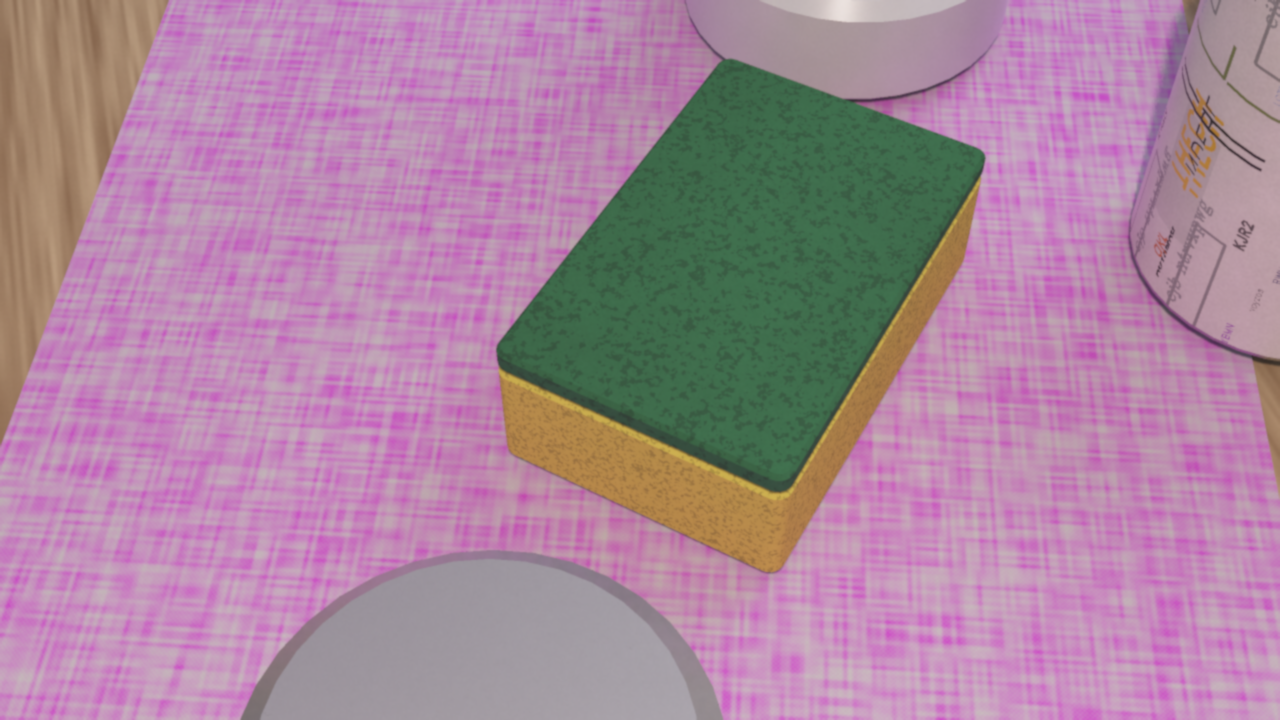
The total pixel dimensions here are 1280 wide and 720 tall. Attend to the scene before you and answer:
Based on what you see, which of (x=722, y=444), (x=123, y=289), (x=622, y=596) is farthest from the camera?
(x=123, y=289)

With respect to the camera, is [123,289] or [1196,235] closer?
[1196,235]

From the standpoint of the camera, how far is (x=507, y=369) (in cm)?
36.9

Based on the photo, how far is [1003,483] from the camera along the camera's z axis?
15.42 inches

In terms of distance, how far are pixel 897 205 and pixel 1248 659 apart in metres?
0.126

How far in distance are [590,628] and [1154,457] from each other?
0.687ft

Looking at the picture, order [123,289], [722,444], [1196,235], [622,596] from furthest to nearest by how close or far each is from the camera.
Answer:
[123,289]
[1196,235]
[722,444]
[622,596]

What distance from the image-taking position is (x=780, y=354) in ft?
1.202

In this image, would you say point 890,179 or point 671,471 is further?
point 890,179

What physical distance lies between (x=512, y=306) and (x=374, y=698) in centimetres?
21.1

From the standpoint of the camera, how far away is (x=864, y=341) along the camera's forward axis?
1.209 feet

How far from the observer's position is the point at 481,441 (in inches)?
15.75

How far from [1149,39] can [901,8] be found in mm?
88

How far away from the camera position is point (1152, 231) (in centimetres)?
41.5

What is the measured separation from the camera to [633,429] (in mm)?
363

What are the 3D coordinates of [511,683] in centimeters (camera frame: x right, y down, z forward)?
(-1.7, 4.3, 22.5)

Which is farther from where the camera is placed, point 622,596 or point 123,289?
point 123,289

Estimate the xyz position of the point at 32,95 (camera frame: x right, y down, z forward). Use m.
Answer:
(-0.171, -0.075, 0.478)

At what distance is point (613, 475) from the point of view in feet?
1.242

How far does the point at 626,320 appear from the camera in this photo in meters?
0.373

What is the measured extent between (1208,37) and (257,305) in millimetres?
235

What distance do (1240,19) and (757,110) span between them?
0.373 ft

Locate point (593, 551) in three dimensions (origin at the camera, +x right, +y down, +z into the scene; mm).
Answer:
(-10, 43, 381)
